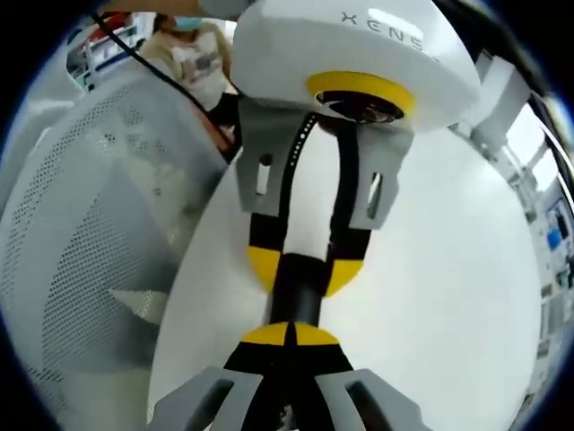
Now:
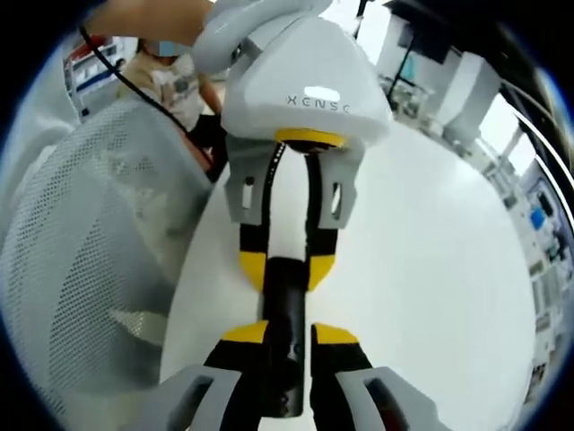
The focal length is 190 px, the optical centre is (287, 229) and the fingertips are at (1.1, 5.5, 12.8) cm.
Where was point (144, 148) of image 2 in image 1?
[150, 122]
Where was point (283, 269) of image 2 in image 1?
[299, 268]
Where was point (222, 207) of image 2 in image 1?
[233, 193]
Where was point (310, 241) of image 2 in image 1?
[336, 241]
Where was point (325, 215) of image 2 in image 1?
[358, 211]
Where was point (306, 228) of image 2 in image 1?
[331, 224]
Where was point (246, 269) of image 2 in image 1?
[253, 270]
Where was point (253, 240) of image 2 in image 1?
[266, 235]
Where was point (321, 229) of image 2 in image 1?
[352, 228]
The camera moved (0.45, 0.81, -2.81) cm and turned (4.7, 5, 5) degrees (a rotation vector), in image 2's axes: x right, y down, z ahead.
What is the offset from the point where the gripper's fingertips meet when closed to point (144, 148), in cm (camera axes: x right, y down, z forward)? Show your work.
In image 1: (150, 122)
Lens distortion: too large to triangulate
Depth ≈ 13.9 cm
Right of the camera ≈ -14.5 cm
Down from the camera ≈ -8.2 cm
Offset = (right, down, depth) − fingertips = (-14.5, -8.2, 13.9) − (1.1, 5.5, 12.8) = (-15.6, -13.7, 1.1) cm
If I closed now, would that point be between the fingertips? no
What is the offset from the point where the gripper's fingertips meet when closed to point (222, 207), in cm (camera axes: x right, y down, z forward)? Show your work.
In image 1: (233, 193)
Lens distortion: small
With the camera's turn undone = (233, 193) rotated by (-4.7, -5, -5) degrees = (213, 214)
Shift in x = 213 − 222 = -9 px, too small to triangulate
Depth ≈ 22.0 cm
Right of the camera ≈ -7.9 cm
Down from the camera ≈ -2.6 cm
Offset = (right, down, depth) − fingertips = (-7.9, -2.6, 22.0) − (1.1, 5.5, 12.8) = (-9.0, -8.1, 9.2) cm
If I closed now, would that point be between the fingertips? no
